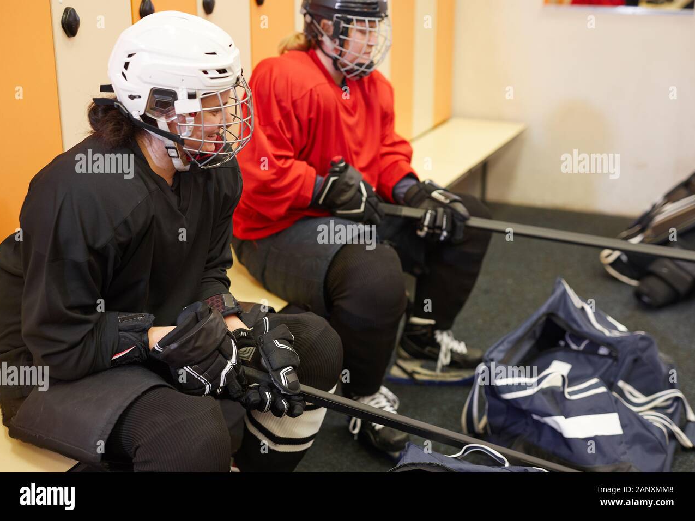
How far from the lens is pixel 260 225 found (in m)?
2.03

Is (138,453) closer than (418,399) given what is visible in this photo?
Yes

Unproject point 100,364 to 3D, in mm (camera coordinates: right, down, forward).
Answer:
(-429, 181, 1368)

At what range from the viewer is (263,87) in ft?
6.49

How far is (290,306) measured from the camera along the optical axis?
1990 millimetres

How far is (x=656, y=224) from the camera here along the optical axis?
2888 mm

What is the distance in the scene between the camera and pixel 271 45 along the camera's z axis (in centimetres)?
240

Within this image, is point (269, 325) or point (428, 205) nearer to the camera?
point (269, 325)

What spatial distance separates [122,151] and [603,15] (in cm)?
254

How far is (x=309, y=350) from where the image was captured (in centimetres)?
164

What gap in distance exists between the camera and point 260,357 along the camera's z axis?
1.55 metres

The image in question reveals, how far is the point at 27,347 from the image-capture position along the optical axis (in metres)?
1.40

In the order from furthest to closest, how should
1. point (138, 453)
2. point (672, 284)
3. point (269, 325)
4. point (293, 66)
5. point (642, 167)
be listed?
point (642, 167)
point (672, 284)
point (293, 66)
point (269, 325)
point (138, 453)

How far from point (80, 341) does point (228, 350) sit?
0.26m

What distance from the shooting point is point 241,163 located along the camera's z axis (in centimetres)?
196

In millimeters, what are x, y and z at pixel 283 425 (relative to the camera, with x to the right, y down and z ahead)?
(-130, 335, 1602)

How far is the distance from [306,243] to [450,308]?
0.56m

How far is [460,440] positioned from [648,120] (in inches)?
90.2

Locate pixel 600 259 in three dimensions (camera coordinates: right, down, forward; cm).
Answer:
(99, 0, 308)

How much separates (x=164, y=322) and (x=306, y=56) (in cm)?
86

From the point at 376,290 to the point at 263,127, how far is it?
0.50 meters

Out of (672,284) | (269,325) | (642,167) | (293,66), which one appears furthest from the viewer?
(642,167)
